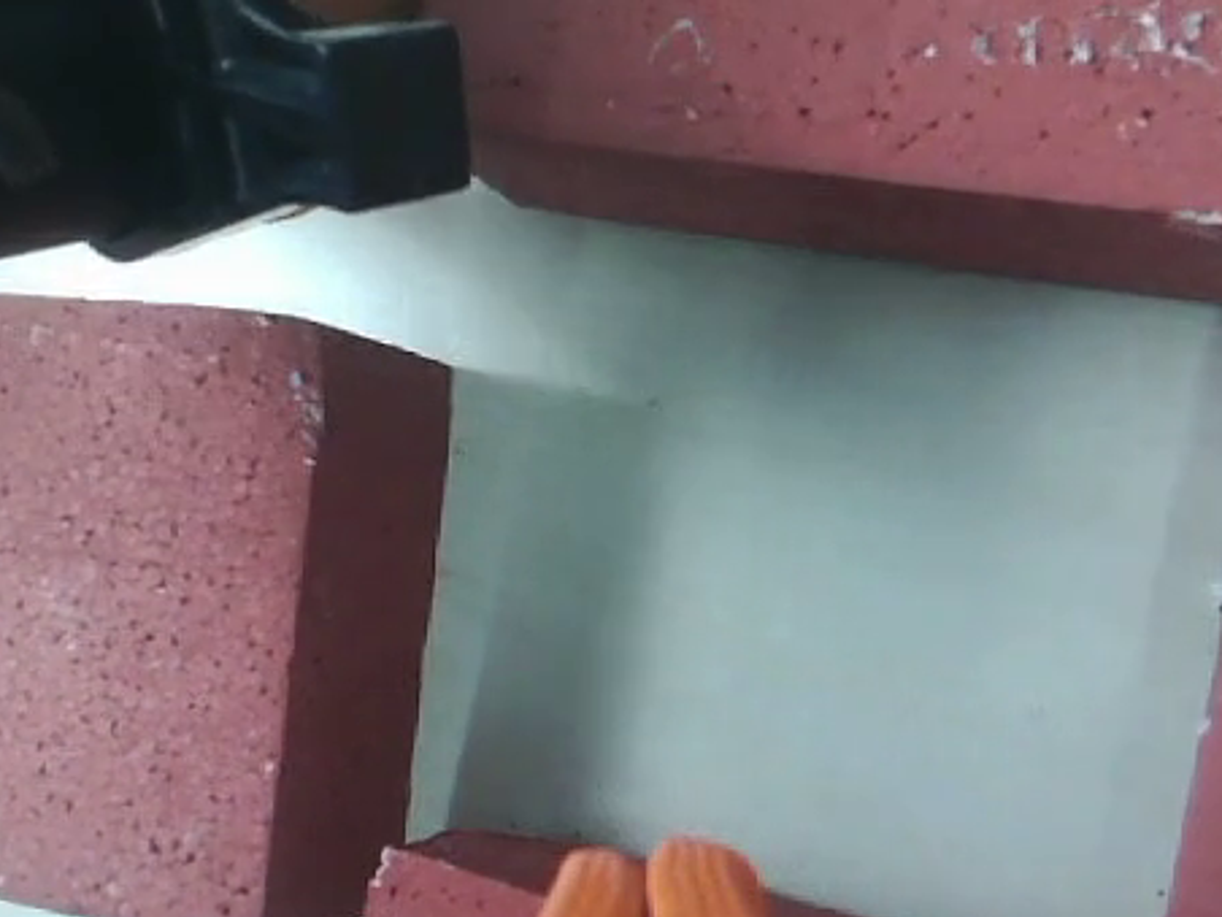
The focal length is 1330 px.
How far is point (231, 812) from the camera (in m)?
0.245
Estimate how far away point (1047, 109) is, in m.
0.196
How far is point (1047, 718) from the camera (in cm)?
24.1
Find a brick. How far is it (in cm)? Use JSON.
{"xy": [112, 634], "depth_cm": 25.5}
